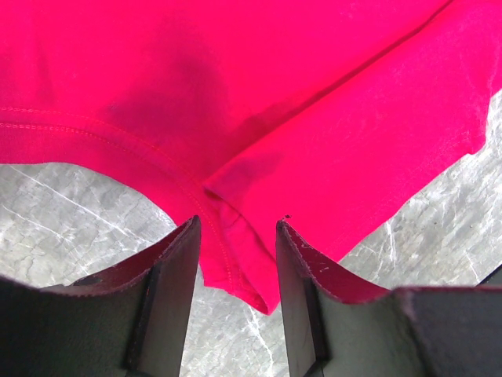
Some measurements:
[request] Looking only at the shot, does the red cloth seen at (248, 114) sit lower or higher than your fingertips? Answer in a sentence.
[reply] In the shot, the red cloth seen at (248, 114) appears higher than the fingertips.
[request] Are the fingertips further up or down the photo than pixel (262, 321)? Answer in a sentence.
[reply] The fingertips are further up in the photo.
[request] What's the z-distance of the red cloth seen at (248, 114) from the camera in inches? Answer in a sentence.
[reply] It's 6.9 inches away.
